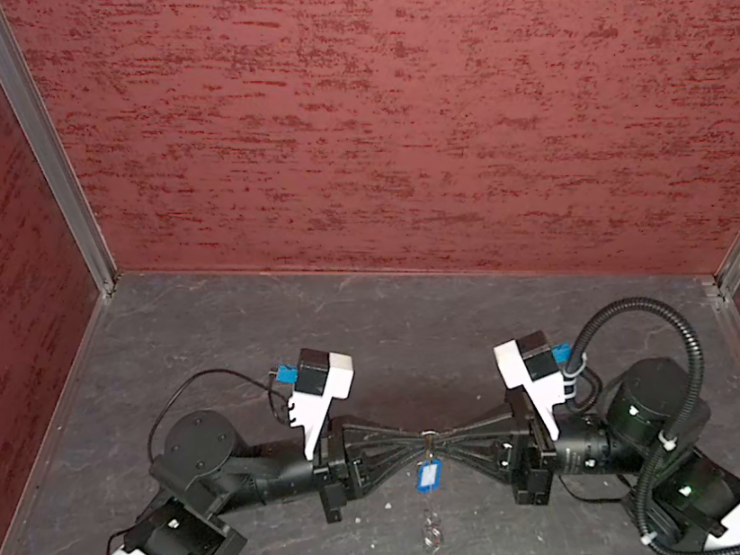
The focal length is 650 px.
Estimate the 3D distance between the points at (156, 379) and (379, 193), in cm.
49.0
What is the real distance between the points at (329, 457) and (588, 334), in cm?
23.8
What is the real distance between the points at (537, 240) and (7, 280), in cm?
87.6
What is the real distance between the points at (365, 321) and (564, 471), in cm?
63.3
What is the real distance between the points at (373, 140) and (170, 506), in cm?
67.3
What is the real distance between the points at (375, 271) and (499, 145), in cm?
35.4
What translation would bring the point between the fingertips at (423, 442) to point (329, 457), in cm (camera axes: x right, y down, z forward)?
-8.3, 0.5, -5.1
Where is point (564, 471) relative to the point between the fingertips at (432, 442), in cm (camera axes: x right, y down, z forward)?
11.9, 2.5, -1.5
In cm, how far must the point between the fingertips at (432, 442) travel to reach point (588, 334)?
17.9
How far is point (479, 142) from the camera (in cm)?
103.7
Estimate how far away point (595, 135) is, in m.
1.036
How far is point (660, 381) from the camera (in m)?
0.542
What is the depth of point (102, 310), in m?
1.240
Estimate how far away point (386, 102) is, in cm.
98.7
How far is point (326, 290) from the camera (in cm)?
121.8
